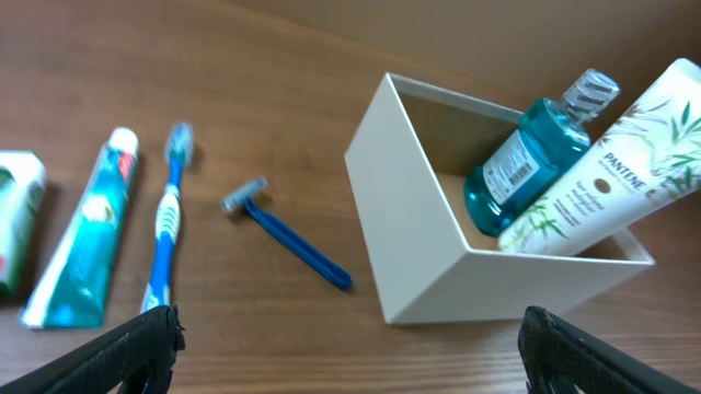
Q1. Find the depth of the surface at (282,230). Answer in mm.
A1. About 278 mm from the camera.

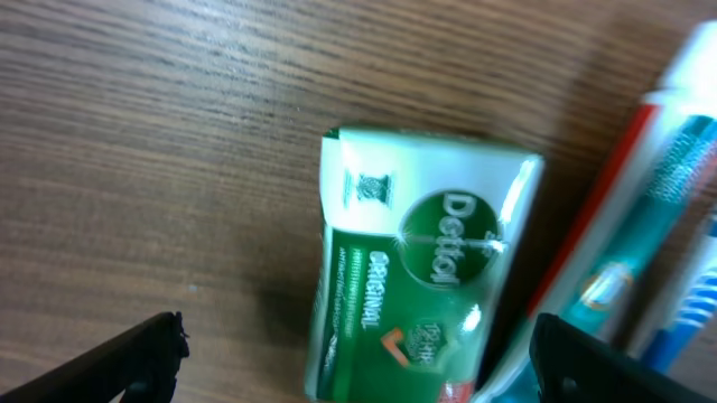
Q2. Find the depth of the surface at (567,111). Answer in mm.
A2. About 115 mm from the camera.

